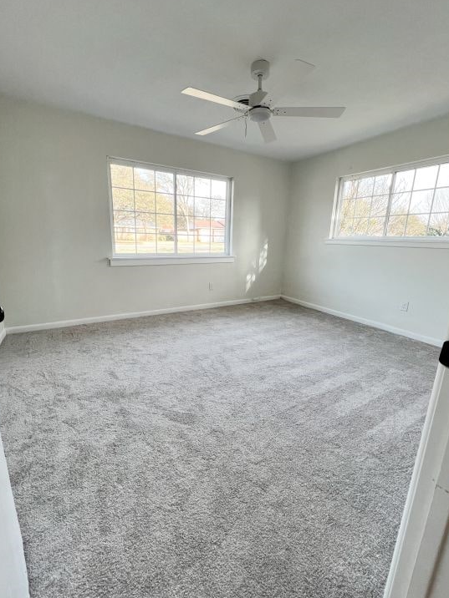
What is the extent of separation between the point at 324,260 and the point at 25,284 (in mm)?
4116

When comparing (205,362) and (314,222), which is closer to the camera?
(205,362)

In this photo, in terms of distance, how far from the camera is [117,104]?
2.75m

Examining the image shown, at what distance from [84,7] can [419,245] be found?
367cm

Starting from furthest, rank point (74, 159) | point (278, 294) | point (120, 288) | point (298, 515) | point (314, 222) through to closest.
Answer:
1. point (278, 294)
2. point (314, 222)
3. point (120, 288)
4. point (74, 159)
5. point (298, 515)

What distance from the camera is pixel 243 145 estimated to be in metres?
3.91

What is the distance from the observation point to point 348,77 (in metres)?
2.19

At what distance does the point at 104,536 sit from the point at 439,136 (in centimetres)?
430

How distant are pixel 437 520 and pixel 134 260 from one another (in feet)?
11.8

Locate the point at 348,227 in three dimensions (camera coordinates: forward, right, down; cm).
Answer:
(405, 184, -107)

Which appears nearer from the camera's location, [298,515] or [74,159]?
[298,515]

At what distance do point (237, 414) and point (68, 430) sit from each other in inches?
41.2

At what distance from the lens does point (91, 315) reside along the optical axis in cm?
349

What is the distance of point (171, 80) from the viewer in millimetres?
2286

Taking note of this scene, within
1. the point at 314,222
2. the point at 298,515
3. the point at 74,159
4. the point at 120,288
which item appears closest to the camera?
the point at 298,515

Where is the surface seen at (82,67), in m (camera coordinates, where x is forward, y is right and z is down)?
(2.13, -1.15, -1.88)

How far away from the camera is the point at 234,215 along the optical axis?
433cm

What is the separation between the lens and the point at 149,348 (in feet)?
9.18

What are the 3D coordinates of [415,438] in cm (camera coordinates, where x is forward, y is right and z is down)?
(167, 116, 85)

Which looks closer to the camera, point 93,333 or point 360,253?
point 93,333

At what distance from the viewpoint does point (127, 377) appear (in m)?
2.24

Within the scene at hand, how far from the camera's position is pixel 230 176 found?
4.18 metres

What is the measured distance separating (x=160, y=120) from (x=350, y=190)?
2.76 metres
